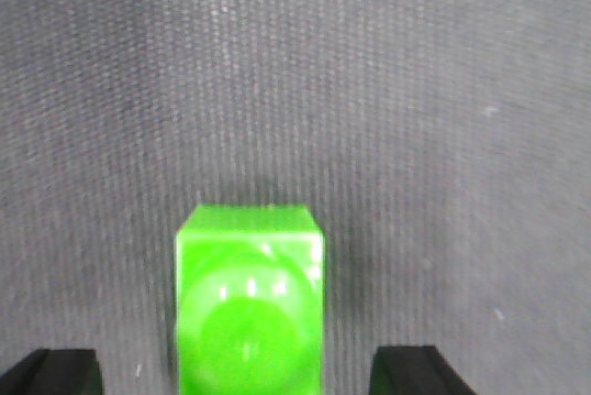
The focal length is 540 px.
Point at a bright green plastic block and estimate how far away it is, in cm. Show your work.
Pixel: (247, 261)
Edges: (179, 361), (320, 361)
Size in the image = 320 − 179 = 141 px
Actual size ≈ 2.9 cm
Distance from the camera = focal length × actual size ÷ size in the image = 540 × 2.9 ÷ 141 = 11.1 cm
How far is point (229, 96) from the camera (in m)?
0.141
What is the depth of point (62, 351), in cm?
10.8
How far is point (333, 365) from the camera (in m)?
0.147
